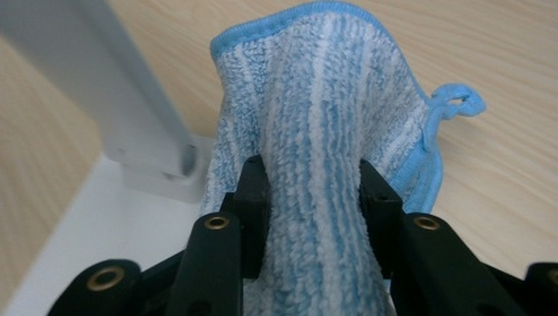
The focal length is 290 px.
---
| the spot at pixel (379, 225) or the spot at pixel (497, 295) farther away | spot at pixel (379, 225) |
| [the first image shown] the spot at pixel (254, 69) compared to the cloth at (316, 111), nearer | cloth at (316, 111) |
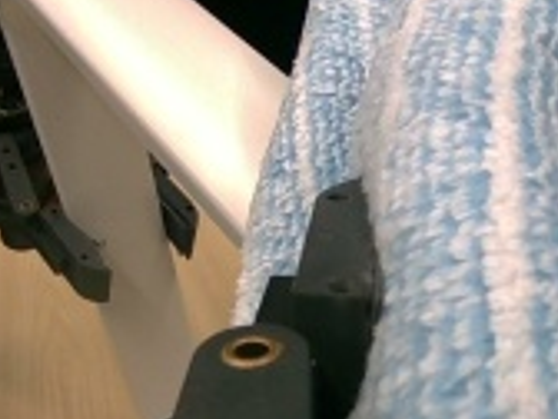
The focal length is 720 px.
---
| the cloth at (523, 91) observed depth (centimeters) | 8.7 |
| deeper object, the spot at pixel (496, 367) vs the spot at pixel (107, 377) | spot at pixel (107, 377) |
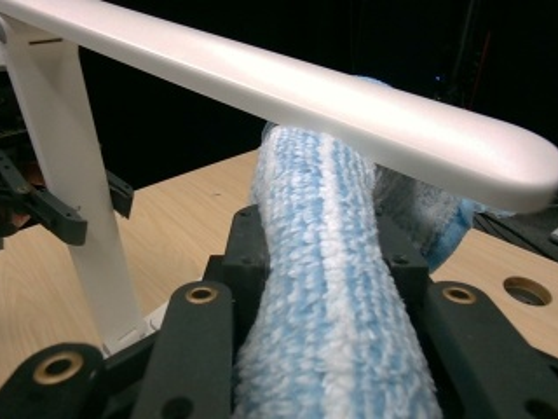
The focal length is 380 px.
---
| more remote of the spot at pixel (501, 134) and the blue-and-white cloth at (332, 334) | spot at pixel (501, 134) |
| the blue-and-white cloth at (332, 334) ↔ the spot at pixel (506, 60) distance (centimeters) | 219.2 |
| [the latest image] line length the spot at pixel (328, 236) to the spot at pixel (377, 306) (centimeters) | 1.6 |
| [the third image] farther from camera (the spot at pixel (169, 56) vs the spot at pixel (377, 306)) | spot at pixel (169, 56) |
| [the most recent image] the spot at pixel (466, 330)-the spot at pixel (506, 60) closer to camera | spot at pixel (466, 330) |
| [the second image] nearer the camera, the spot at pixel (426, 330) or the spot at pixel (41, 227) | spot at pixel (426, 330) |
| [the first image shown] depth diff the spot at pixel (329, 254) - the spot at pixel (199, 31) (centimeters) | -16.5 |
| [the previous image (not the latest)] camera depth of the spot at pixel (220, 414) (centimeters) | 6.5 |
